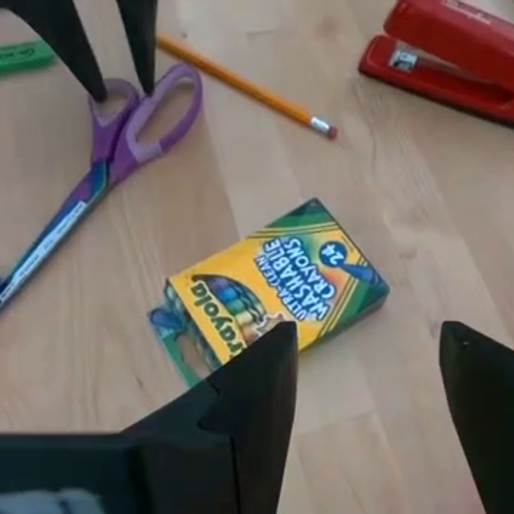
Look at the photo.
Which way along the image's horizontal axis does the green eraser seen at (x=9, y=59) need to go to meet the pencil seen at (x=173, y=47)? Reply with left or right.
right

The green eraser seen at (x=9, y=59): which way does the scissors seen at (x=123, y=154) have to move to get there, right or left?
left

